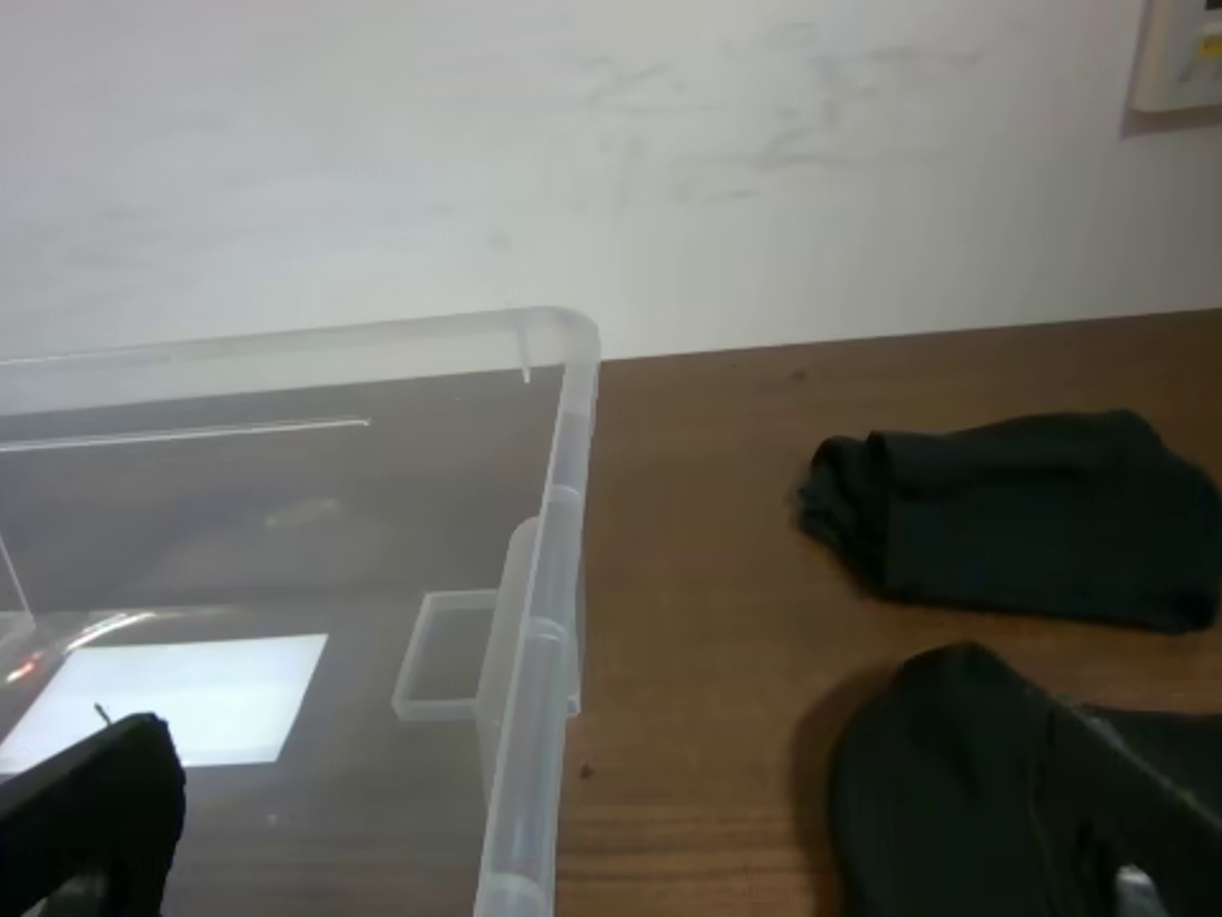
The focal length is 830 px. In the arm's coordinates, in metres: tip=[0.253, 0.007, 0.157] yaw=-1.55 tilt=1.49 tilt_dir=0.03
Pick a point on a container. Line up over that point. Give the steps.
Container: at (235, 536)
Spot straight below the gripper: below the picture
Offset right in the picture ≈ -0.172 m
Offset up in the picture ≈ 0.250 m
Picture right, in the arm's axes = (cos(yaw), sin(yaw)) = (cos(-1.55), sin(-1.55)) = (0.021, -1.000)
Picture up, in the arm's axes = (-sin(yaw), cos(yaw)) = (1.000, 0.021)
Move = offset right × picture right + offset up × picture up = -0.172 × (0.021, -1.000) + 0.250 × (1.000, 0.021) = (0.246, 0.177) m
New position = tip + move = (0.253, 0.007) + (0.246, 0.177) = (0.499, 0.184) m
Distance to move = √(0.246² + 0.177²) = 0.303 m
Lined up before moving (within 0.02 m)? 0.303 ≥ 0.02, so no
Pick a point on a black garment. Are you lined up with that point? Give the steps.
Black garment: at (1032, 513)
Spot straight below the gripper: below the picture
Offset right in the picture ≈ 0.186 m
Offset up in the picture ≈ 0.235 m
Picture right, in the arm's axes = (cos(yaw), sin(yaw)) = (cos(-1.55), sin(-1.55)) = (0.021, -1.000)
Picture up, in the arm's axes = (-sin(yaw), cos(yaw)) = (1.000, 0.021)
Move = offset right × picture right + offset up × picture up = 0.186 × (0.021, -1.000) + 0.235 × (1.000, 0.021) = (0.239, -0.181) m
New position = tip + move = (0.253, 0.007) + (0.239, -0.181) = (0.492, -0.174) m
Distance to move = √(0.239² + (-0.181)²) = 0.300 m
Lined up (within 0.02 m)? 0.300 ≥ 0.02, so no
